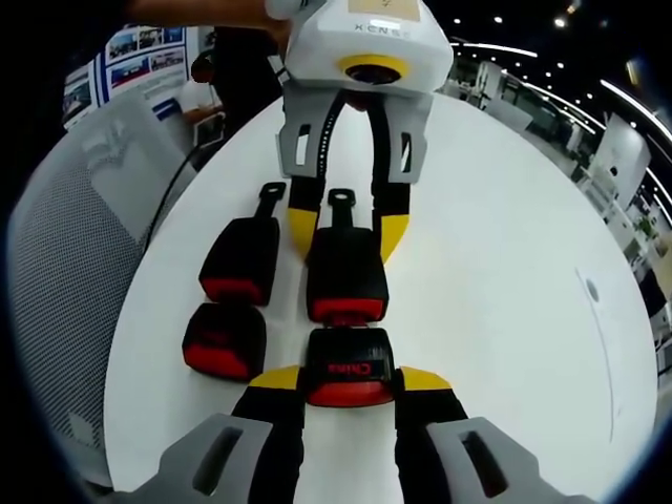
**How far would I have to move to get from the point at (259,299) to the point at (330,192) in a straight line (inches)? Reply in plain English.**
The straight-line distance between the point at (259,299) and the point at (330,192) is 5.7 inches.

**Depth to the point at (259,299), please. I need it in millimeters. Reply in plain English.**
In camera coordinates, the point at (259,299) has a depth of 146 millimeters.

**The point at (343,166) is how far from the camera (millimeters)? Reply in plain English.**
Along the camera's viewing axis, the point at (343,166) is 289 millimeters out.

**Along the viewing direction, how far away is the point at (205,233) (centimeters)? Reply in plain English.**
The point at (205,233) lies at roughly 20.2 centimeters from the camera.

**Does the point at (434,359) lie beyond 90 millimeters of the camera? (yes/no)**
Yes

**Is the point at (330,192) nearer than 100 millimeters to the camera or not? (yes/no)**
No

